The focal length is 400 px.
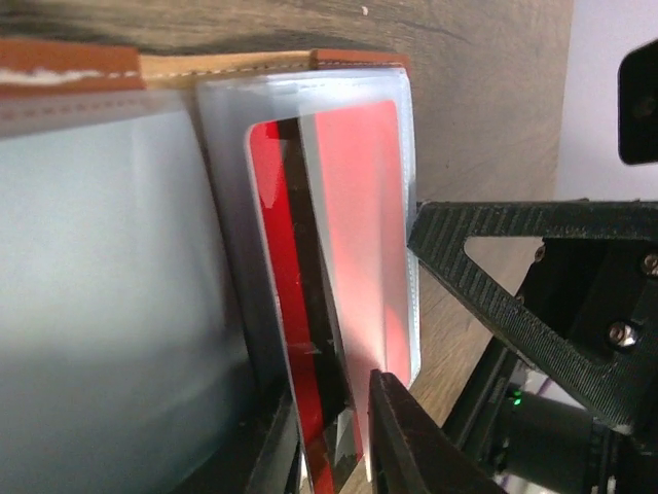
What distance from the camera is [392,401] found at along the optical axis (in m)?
0.074

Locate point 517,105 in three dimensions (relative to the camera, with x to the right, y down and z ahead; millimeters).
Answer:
(123, -97, 267)

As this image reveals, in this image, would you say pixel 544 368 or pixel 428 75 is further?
pixel 428 75

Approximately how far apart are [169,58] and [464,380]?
0.791 ft

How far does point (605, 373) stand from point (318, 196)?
93 millimetres

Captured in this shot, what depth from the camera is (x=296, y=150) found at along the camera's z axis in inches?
2.86

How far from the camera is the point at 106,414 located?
0.196 feet

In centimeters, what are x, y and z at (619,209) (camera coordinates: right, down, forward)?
(7.7, -1.1, 10.7)

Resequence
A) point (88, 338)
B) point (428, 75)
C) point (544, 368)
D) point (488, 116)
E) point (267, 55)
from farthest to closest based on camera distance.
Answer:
point (488, 116), point (428, 75), point (544, 368), point (267, 55), point (88, 338)

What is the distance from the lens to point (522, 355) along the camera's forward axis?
0.121m

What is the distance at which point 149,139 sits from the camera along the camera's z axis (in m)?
0.060

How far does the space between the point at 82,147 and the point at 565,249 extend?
0.487ft

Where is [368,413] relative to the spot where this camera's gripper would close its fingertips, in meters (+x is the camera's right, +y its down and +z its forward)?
(0.008, 0.006, 0.006)

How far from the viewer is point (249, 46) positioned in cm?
8.0

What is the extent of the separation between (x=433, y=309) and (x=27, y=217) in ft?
0.541

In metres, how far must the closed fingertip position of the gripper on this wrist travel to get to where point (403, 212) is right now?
0.052

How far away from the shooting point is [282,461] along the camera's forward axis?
68 mm

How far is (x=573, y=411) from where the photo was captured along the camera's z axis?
286 mm

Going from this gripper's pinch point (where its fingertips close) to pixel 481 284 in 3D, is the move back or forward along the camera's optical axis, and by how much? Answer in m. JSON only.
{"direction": "forward", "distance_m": 0.023}

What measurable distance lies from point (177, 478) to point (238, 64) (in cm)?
7.7

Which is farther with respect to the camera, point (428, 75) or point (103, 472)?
point (428, 75)

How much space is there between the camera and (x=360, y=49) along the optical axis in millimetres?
111

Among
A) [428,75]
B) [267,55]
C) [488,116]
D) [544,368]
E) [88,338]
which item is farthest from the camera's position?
[488,116]

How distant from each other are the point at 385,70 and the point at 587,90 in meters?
0.477

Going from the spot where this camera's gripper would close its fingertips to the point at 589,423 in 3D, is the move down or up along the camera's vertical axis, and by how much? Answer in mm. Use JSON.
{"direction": "down", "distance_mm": 84}

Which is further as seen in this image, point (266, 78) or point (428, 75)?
point (428, 75)

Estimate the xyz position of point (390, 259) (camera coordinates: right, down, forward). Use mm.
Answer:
(15, 3, 108)
